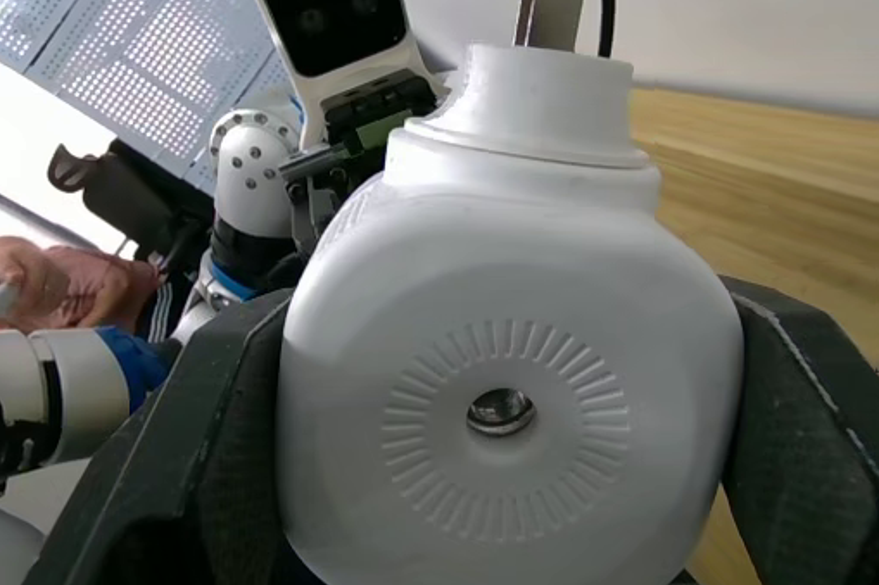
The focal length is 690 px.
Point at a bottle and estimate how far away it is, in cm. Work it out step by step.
Pixel: (512, 354)
Edges: (291, 309), (741, 365)
Size in pixels = √((741 − 291)² + (365 − 309)²) = 453 px
Real size ≈ 5.4 cm
Distance = focal length × real size ÷ size in pixels = 690 × 5.4 ÷ 453 = 8.2 cm
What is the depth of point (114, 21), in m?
1.259
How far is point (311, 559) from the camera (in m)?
0.084
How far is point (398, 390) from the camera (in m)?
0.080
